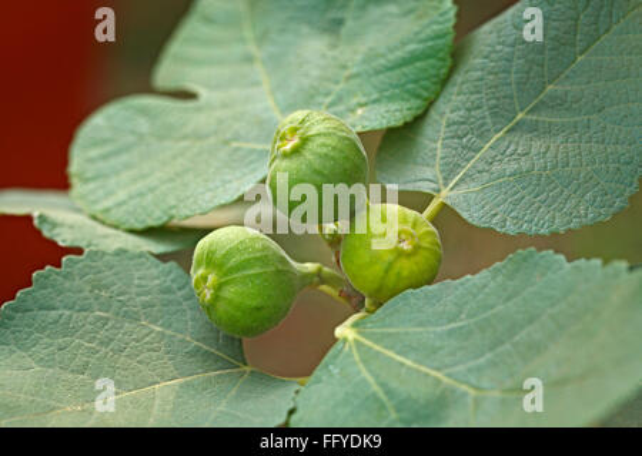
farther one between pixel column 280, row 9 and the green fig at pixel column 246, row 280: pixel column 280, row 9
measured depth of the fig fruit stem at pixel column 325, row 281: 383 mm
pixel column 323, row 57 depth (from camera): 447 mm
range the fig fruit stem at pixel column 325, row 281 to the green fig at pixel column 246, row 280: 40 mm
